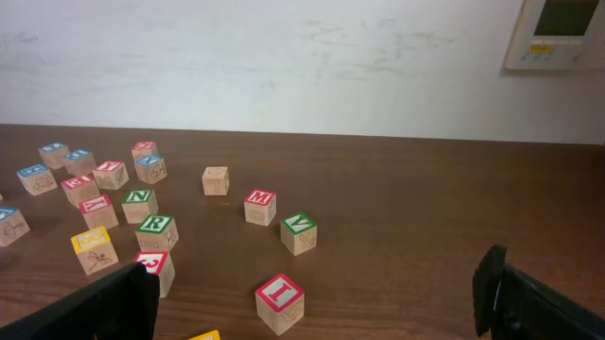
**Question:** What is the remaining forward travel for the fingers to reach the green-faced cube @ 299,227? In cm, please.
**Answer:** approximately 20 centimeters

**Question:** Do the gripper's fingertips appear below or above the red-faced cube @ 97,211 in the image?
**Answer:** below

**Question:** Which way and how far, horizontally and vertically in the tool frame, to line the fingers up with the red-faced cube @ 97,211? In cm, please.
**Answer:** 23 centimeters left; 12 centimeters down

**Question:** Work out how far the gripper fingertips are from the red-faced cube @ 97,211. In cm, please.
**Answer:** approximately 35 centimeters

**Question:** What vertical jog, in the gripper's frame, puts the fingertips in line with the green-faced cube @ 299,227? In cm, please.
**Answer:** 12 centimeters down

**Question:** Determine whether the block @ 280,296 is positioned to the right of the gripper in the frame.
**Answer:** nope

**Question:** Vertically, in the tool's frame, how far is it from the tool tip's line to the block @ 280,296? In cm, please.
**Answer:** 13 centimeters down

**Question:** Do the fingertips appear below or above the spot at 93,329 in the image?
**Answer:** above

